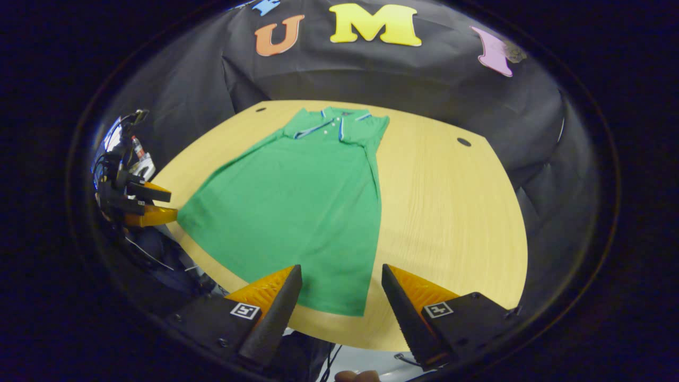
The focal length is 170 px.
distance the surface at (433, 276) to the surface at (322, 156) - 32.7 centimeters
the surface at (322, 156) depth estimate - 35.8 centimeters
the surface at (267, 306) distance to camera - 7.4 centimeters
